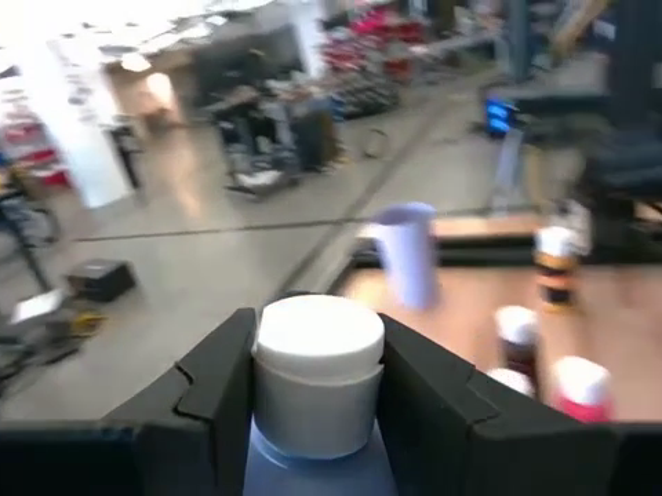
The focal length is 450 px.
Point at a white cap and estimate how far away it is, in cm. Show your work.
Location: (584, 378)
Opposite edges: (579, 405), (583, 358)
Size in pixels = √((583 − 579)² + (405 − 358)²) = 47 px
True size ≈ 3.3 cm
Depth = focal length × true size / size in pixels = 450 × 3.3 / 47 = 31.6 cm
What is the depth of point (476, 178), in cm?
328.6
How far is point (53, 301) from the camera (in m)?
3.100
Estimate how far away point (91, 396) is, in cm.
220.8
